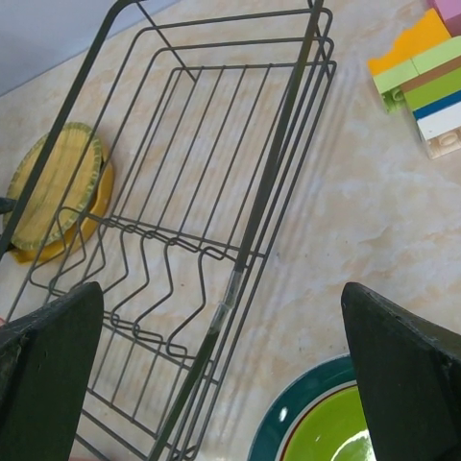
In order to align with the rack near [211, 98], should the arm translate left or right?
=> From what I can see, left.
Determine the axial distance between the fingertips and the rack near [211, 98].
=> Around 349 millimeters forward.
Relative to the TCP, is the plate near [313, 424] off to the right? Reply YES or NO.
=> YES
